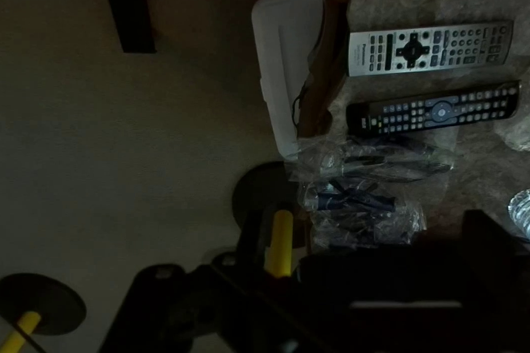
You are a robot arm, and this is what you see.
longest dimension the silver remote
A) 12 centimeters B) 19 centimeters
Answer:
B
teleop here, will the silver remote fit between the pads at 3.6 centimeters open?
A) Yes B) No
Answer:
B
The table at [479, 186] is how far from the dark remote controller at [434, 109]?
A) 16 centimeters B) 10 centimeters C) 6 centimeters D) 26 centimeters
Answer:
A
